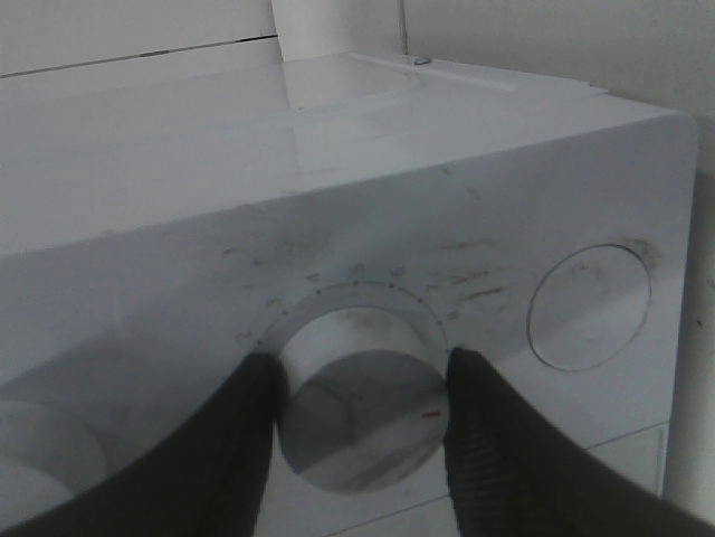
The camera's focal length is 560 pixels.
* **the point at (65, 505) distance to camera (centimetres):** 6.5
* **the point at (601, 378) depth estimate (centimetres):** 15.2
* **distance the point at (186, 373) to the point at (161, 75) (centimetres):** 70.8
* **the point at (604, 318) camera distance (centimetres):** 14.5
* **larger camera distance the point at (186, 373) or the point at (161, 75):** point at (161, 75)
